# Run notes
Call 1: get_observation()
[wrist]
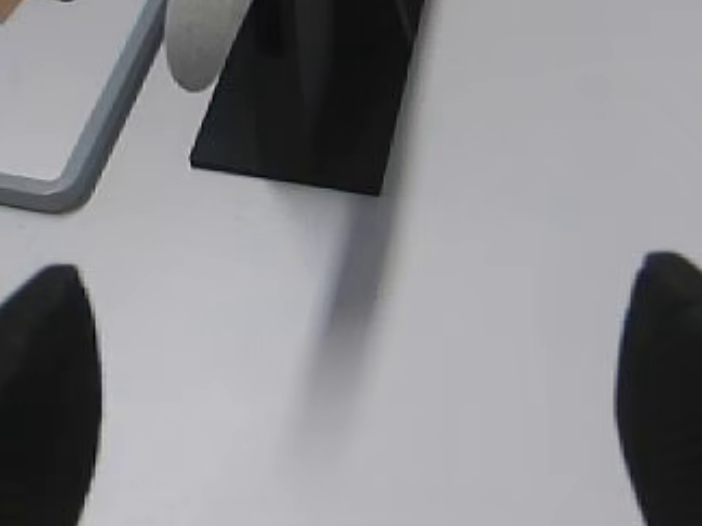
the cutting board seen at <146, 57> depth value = 46 centimeters
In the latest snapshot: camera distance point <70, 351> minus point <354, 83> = -34 centimeters
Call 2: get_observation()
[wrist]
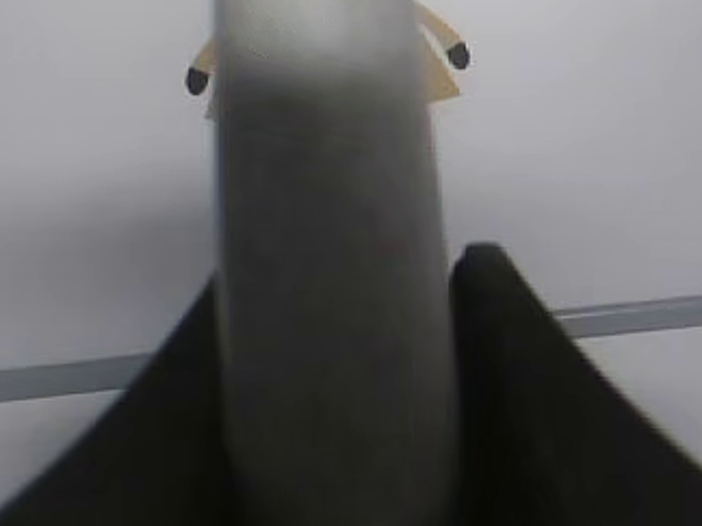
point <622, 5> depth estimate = 25 centimeters
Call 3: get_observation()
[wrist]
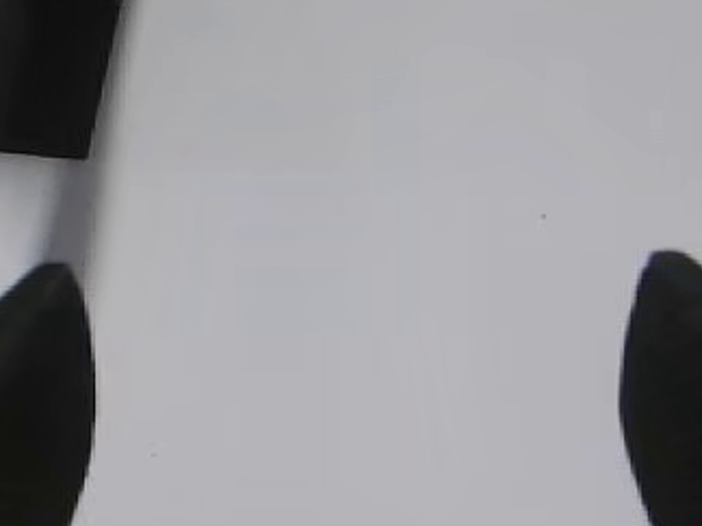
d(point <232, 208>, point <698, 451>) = 32 centimeters
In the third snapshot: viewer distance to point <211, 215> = 41 centimeters
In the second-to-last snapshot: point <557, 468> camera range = 8 centimeters
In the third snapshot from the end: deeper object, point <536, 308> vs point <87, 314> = Point <536, 308>
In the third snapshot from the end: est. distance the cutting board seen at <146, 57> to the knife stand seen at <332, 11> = 10 centimeters
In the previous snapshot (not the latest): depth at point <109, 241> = 27 centimeters
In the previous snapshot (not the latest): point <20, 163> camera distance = 26 centimeters
